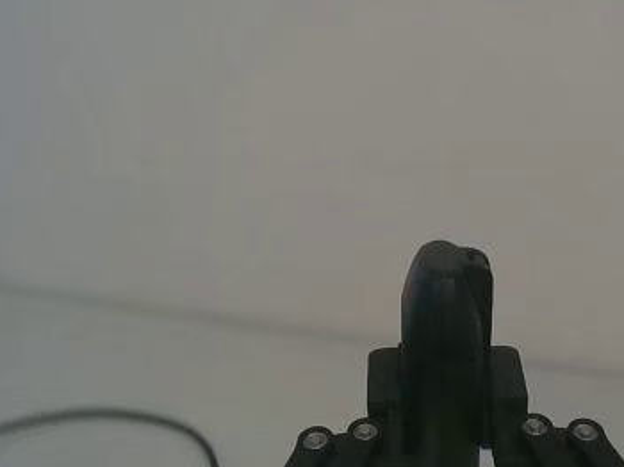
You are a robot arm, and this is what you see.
(1) Of the surface at (544, 68) and the surface at (229, 278), which lies nearer to the camera?
Solution: I'd say the surface at (544, 68).
(2) I'd like the distance from the camera to the surface at (54, 202). [mm]
Solution: The camera is 713 mm from the surface at (54, 202).
(3) Quick one: depth of the surface at (132, 179) in mm?
Solution: Around 673 mm.
(4) Depth reading at the surface at (54, 417) in mm?
Solution: 528 mm or so.
(5) Estimate depth: the surface at (184, 423). [mm]
Solution: Around 511 mm.
(6) Quick one: depth of the surface at (573, 145) in mm?
Solution: Roughly 522 mm from the viewpoint.
